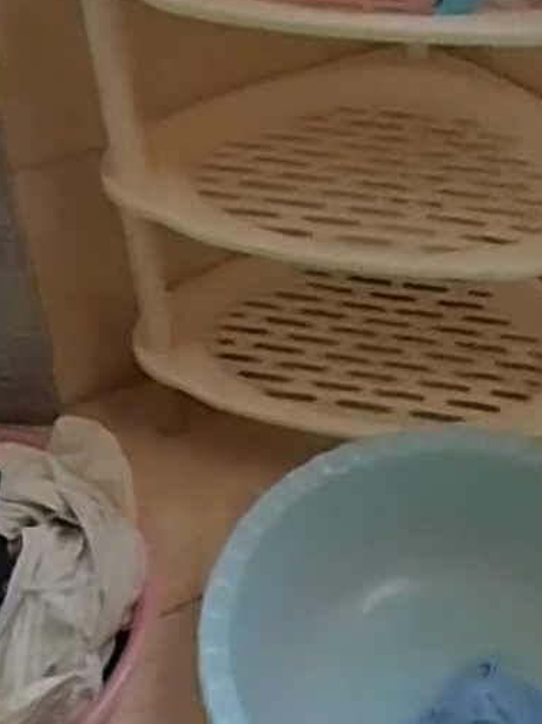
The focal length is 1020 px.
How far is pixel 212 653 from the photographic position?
722mm

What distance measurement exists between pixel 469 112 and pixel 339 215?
20.9cm

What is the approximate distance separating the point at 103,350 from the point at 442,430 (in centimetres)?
37.1

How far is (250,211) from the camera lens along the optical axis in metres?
0.874

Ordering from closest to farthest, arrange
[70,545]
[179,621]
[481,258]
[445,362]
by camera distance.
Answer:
[70,545]
[481,258]
[179,621]
[445,362]

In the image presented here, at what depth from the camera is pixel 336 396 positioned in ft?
3.227

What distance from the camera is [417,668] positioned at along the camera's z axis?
81.4 cm

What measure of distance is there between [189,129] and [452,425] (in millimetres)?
366

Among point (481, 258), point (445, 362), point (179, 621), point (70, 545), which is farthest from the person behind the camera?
point (445, 362)

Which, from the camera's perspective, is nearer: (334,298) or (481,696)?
(481,696)

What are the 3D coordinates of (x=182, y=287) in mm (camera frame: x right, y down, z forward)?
(-90, -78, 1067)

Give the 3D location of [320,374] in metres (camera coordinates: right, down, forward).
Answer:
(0.050, 0.012, 1.007)

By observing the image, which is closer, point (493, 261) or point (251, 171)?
point (493, 261)

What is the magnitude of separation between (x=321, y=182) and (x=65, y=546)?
0.390 metres

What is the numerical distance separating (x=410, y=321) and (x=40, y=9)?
0.478 m

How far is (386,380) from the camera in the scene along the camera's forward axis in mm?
993

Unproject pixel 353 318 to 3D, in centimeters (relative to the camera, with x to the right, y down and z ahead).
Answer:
(8.7, -4.5, 106.2)

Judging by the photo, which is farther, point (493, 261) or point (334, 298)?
point (334, 298)

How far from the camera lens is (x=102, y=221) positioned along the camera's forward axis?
3.080ft

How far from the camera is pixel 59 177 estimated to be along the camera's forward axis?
90.8 cm

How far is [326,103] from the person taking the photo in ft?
3.193

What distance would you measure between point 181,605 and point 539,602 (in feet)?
1.026

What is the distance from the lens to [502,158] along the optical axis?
0.918 m
